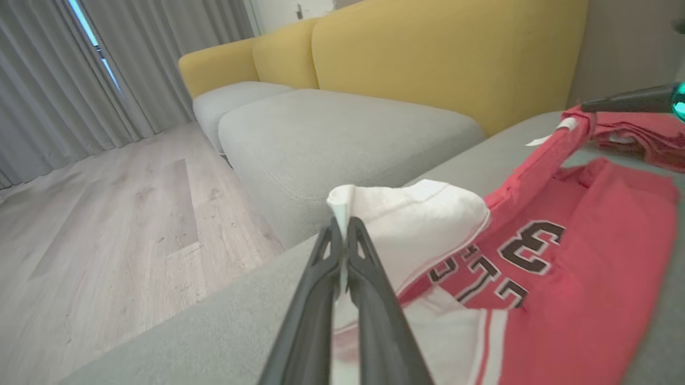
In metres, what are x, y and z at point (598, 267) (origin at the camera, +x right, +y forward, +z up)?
(0.214, 0.209, -0.054)

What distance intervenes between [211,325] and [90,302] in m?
0.961

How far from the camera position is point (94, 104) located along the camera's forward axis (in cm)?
251.6

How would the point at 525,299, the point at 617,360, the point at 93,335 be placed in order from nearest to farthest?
the point at 617,360
the point at 525,299
the point at 93,335

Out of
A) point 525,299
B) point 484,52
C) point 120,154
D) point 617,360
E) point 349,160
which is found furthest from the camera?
point 120,154

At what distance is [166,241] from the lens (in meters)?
1.078

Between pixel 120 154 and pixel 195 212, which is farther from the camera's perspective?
pixel 120 154

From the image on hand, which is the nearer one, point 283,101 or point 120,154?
point 283,101

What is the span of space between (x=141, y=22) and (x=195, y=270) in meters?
2.981

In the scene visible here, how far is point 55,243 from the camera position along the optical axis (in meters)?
1.254

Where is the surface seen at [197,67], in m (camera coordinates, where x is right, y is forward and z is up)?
(-1.233, 2.193, 1.165)

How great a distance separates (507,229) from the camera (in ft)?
0.887

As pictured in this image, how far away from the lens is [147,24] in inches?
98.96

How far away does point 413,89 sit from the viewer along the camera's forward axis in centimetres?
88.7

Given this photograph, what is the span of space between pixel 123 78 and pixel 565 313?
3.642 metres

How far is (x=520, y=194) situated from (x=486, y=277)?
81 mm

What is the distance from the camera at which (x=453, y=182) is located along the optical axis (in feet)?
1.293

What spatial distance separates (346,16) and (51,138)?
321.7 centimetres

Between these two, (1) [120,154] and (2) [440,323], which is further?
(1) [120,154]

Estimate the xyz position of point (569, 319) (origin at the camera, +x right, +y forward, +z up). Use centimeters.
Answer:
(16.2, 17.9, -8.3)

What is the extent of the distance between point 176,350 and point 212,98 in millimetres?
1920

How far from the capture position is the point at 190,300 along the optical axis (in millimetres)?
788

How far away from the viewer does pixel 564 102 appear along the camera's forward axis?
744mm
